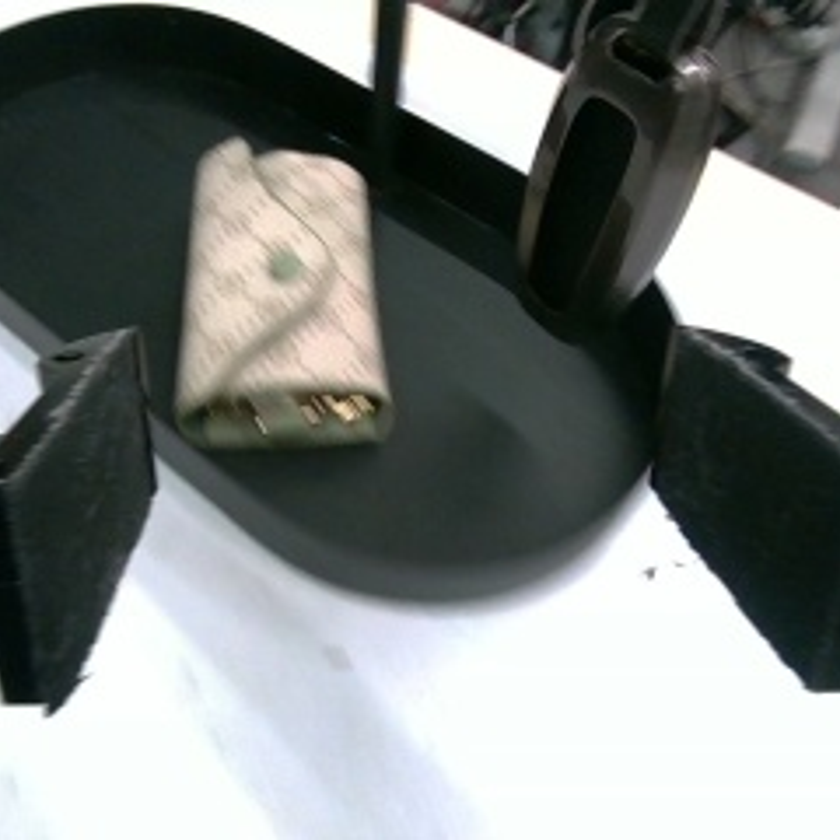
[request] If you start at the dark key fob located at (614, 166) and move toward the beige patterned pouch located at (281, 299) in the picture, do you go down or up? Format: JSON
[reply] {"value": "down"}
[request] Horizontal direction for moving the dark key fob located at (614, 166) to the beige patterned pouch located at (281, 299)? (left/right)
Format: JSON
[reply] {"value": "left"}
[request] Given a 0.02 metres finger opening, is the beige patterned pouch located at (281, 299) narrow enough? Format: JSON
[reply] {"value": false}
